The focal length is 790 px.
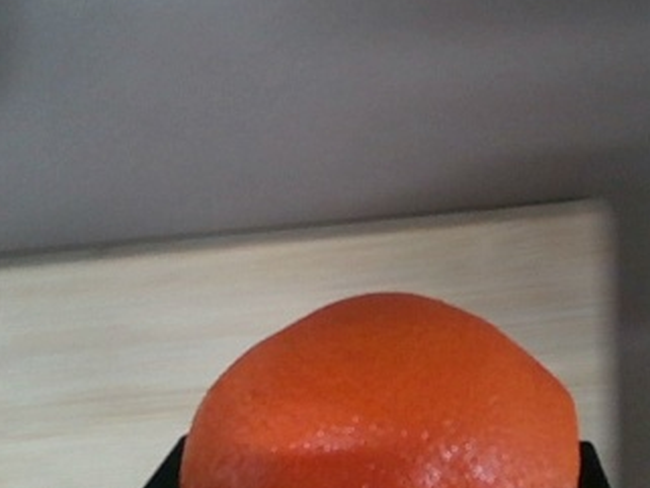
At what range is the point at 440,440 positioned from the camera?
4.83 inches

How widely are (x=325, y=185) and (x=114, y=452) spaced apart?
13.8 cm

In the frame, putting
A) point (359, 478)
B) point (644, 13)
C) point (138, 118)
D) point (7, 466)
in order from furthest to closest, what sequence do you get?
point (7, 466) → point (138, 118) → point (644, 13) → point (359, 478)

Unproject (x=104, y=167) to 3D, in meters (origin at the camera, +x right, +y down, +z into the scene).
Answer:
(-0.079, -0.028, 0.298)

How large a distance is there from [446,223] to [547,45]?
7.3 centimetres

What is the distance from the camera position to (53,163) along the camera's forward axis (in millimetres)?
299

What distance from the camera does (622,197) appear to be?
28.4 cm

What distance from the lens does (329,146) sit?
0.288 m

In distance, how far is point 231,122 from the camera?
28.8cm

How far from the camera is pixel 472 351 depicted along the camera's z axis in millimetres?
135

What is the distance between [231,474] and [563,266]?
187 mm

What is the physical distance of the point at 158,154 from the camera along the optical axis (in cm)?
29.5

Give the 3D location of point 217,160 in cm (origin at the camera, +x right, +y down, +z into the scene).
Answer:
(-3.8, -3.1, 29.4)

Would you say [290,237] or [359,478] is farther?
[290,237]

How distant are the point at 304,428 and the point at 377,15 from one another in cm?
18.0

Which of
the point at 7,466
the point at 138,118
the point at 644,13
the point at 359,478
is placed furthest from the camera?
the point at 7,466

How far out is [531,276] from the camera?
28.6cm

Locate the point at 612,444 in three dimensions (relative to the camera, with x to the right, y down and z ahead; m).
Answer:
(0.122, 0.086, 0.324)

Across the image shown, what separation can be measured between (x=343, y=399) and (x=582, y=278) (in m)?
0.182

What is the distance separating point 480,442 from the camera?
12.3 centimetres

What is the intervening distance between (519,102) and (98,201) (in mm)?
159

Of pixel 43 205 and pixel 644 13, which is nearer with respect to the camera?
pixel 644 13

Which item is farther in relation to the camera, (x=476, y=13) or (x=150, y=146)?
(x=150, y=146)
